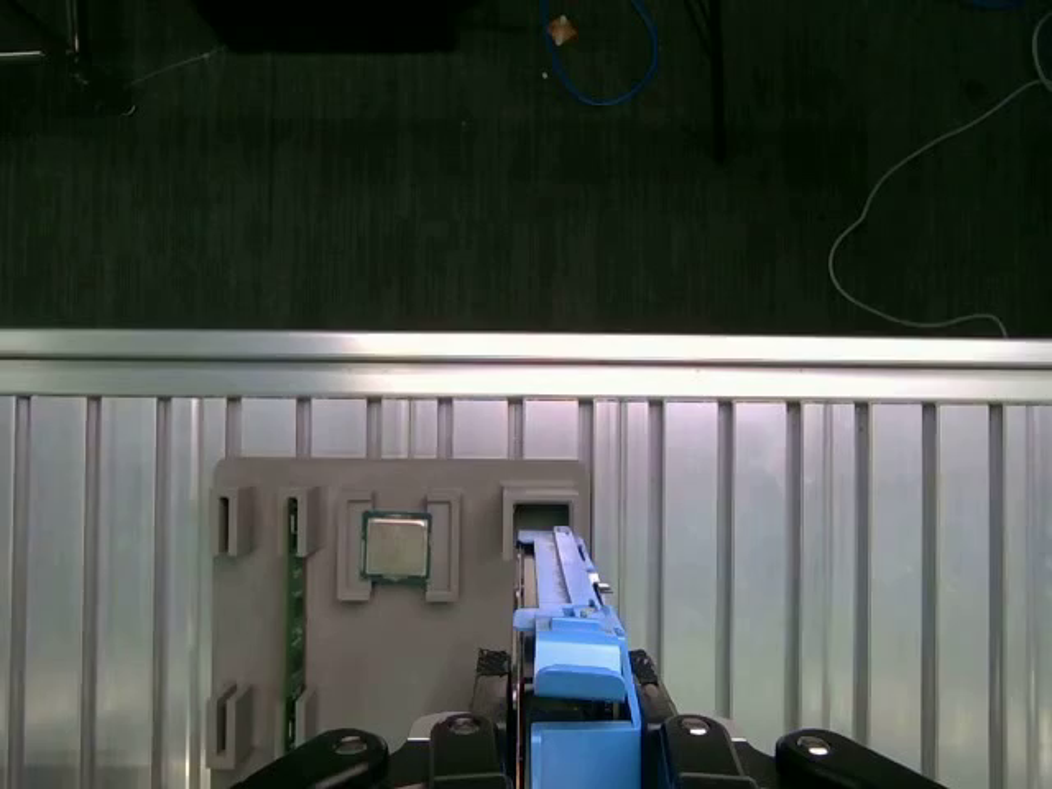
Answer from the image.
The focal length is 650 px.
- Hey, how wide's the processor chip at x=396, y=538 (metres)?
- Looks like 0.036 m.
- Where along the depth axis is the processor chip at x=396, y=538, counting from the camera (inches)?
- The depth is 13.6 in.
